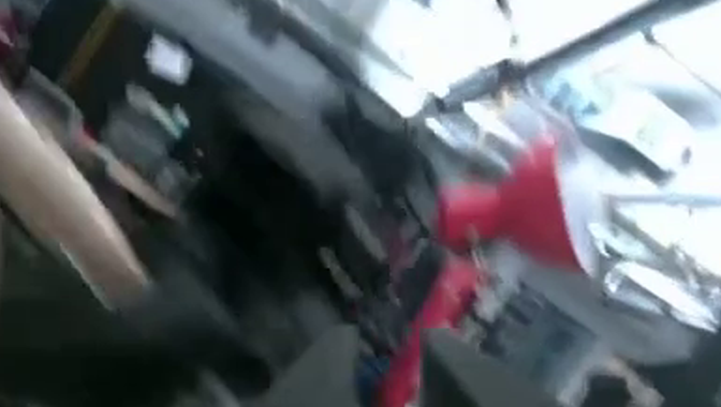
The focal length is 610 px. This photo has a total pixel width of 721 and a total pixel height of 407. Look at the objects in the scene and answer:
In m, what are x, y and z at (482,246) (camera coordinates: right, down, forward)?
(0.108, 0.039, 0.546)

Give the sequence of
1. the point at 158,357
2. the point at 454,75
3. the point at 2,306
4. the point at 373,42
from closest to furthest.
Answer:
the point at 2,306, the point at 158,357, the point at 454,75, the point at 373,42

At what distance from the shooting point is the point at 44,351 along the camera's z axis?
0.522 feet

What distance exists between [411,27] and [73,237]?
4761 millimetres

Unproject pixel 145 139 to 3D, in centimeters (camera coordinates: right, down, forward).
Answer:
(-183.3, -53.7, 513.3)

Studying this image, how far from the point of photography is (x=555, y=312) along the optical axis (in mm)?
5427

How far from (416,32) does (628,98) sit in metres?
1.592

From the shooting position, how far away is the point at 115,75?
5068mm

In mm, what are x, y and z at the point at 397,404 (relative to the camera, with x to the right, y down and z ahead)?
(32, 174, 516)

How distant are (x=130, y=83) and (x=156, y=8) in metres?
0.660

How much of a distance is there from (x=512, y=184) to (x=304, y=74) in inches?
197.00

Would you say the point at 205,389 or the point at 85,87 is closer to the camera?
the point at 205,389

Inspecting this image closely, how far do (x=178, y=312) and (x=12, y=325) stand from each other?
0.046 m

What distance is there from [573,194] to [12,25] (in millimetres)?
5459

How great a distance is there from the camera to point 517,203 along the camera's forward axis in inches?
20.29

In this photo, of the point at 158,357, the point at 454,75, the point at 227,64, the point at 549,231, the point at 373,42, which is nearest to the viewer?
the point at 158,357

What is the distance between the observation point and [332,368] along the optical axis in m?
0.085

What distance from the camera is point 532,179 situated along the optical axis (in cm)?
50.7

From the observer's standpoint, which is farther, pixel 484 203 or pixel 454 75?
pixel 454 75

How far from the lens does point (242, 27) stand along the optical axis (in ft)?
17.407

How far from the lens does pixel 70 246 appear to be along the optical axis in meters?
0.178

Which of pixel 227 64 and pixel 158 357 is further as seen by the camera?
pixel 227 64

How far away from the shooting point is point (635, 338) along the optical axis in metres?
5.171
